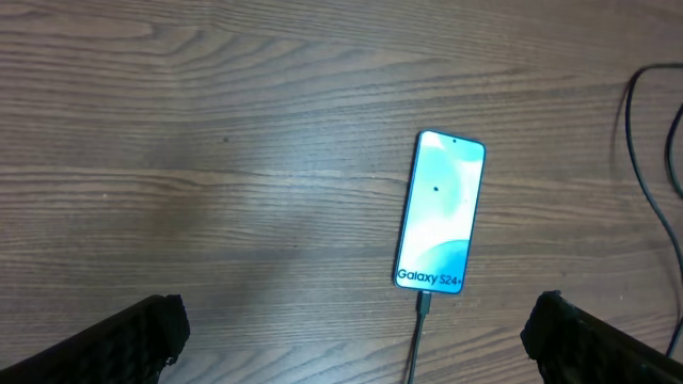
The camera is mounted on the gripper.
The phone located at (449, 155) is to the right of the end effector, true?

Yes

What's the approach-axis offset to the phone located at (449, 155) from the fingertips?

25.7 cm

